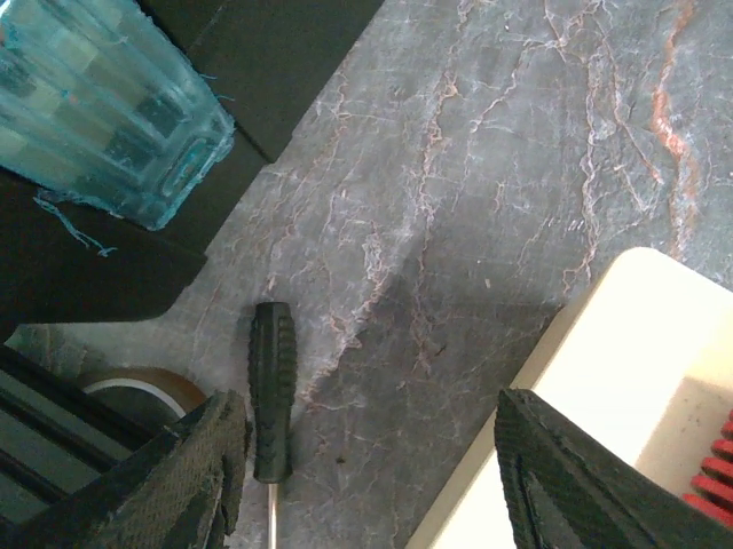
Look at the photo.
### In the wrist camera image, does the gripper need to move up or down to point straight at the small red spring at (714, 485)?
down

### After going 40 mm forward, am I still short of the small red spring at (714, 485)? True or false?
false

### side-to-side offset of the small red spring at (714, 485) from fingertips
Report lengths in mm.
right: 109 mm

